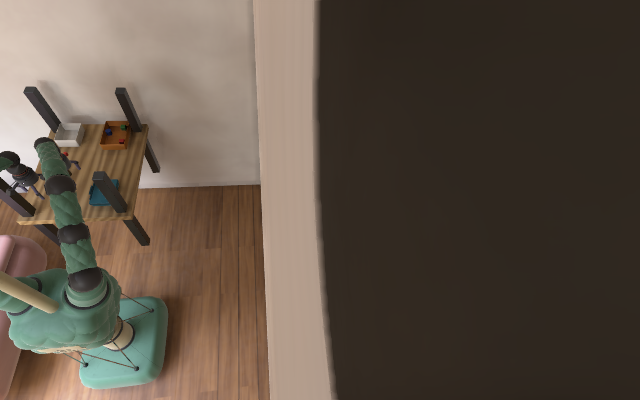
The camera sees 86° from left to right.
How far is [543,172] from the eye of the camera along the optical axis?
152mm

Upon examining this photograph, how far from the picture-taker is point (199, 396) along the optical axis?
7.218ft

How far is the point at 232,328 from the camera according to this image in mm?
2439

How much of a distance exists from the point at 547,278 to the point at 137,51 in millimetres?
2230

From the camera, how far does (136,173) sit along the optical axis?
2066 millimetres

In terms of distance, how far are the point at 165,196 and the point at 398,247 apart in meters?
2.96

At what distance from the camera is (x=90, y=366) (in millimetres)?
2046

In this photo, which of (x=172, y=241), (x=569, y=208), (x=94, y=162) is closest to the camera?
(x=569, y=208)

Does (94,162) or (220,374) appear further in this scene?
(220,374)

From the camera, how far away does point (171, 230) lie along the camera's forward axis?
9.103 feet

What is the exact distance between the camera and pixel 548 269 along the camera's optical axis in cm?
15.2

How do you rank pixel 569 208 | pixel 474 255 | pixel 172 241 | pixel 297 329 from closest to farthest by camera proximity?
pixel 297 329 → pixel 569 208 → pixel 474 255 → pixel 172 241

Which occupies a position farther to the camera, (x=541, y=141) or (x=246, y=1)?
(x=246, y=1)

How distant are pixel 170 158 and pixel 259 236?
36.24 inches

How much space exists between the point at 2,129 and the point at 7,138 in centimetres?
8.7

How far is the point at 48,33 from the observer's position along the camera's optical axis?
5.752ft

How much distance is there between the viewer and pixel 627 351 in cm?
12.0

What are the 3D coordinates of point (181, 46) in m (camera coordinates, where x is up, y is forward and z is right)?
(0.846, 1.902, -0.763)

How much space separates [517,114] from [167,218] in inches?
117.55

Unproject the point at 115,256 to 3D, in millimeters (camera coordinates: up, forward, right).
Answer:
(-427, 2609, -1545)

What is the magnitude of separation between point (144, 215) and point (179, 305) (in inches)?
32.71

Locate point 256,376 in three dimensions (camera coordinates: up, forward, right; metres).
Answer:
(-1.175, 2.298, -0.423)

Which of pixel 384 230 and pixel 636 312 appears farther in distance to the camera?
pixel 384 230
